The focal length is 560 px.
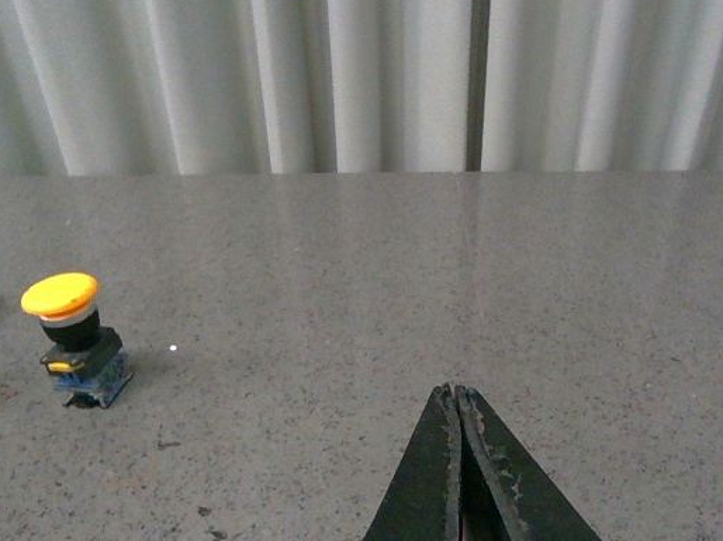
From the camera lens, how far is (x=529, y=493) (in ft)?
0.23

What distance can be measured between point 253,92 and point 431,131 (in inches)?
8.65

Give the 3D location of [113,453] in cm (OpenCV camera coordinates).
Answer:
(-13.6, 10.0, 31.1)

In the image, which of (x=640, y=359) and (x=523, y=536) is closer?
(x=523, y=536)

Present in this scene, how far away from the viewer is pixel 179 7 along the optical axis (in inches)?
24.18

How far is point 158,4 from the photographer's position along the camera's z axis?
1.986ft

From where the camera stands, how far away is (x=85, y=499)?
285 millimetres

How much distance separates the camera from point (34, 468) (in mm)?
305

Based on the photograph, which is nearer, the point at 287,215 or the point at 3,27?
the point at 287,215

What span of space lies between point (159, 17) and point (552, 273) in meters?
0.49

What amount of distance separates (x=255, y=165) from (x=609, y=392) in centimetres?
54.3

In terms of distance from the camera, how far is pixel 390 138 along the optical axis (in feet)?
2.29

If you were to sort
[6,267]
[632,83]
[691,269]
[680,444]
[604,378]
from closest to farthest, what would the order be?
[680,444]
[604,378]
[691,269]
[6,267]
[632,83]

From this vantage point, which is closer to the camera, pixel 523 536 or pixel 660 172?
pixel 523 536

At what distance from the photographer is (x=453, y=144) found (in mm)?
672

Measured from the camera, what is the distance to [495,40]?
1.989ft

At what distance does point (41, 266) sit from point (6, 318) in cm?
8.1

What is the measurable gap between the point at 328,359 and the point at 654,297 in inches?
10.07

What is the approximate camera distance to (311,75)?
668mm

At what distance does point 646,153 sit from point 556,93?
0.461ft

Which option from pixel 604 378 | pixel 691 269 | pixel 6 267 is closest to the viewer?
pixel 604 378

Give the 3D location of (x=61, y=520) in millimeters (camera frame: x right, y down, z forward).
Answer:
(-146, 122, 275)

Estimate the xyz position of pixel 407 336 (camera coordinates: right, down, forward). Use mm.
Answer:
(32, 46, 392)
